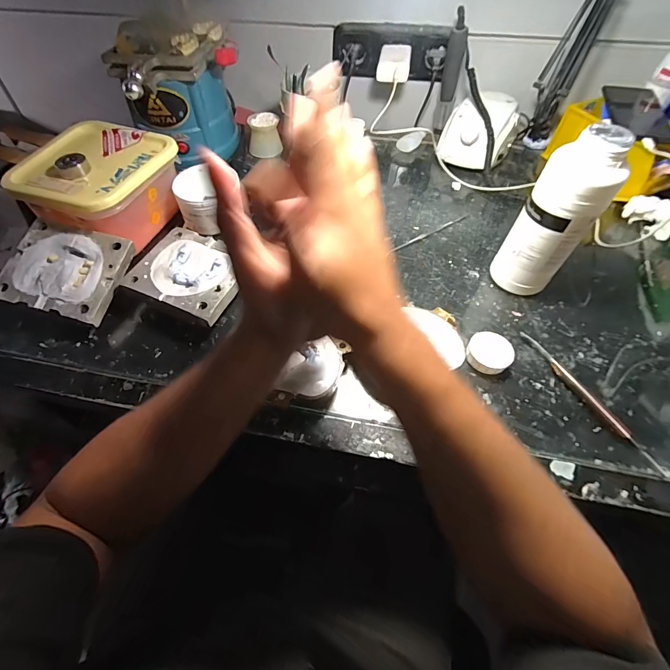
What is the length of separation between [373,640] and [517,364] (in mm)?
394

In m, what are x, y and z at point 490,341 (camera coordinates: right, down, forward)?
(0.166, 0.004, 0.418)

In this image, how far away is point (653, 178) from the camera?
1.864 feet

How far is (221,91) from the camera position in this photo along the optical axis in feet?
1.811

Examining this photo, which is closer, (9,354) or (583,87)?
(9,354)

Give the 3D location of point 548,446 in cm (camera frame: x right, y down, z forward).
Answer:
(20.2, 10.6, 37.9)

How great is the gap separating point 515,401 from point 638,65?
623 mm

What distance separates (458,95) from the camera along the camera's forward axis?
0.671 metres

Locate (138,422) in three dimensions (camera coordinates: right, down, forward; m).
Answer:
(-0.157, 0.068, 0.277)

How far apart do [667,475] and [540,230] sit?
0.847ft

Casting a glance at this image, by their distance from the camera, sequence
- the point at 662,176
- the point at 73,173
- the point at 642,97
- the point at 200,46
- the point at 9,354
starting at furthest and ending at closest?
the point at 642,97
the point at 662,176
the point at 200,46
the point at 73,173
the point at 9,354

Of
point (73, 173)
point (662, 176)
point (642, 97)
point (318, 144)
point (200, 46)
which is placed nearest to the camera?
point (318, 144)

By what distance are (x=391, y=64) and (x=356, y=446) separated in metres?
0.610

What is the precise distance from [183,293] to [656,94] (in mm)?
798

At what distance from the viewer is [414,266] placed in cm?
50.4

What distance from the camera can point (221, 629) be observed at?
0.494 m

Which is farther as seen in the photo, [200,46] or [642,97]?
[642,97]

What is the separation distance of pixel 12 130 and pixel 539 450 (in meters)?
1.333

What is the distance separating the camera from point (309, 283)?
7.99 inches

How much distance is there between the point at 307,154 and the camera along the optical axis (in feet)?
0.720

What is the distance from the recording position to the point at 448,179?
2.050 ft

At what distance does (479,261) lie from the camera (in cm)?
51.9

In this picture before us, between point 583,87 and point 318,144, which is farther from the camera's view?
point 583,87
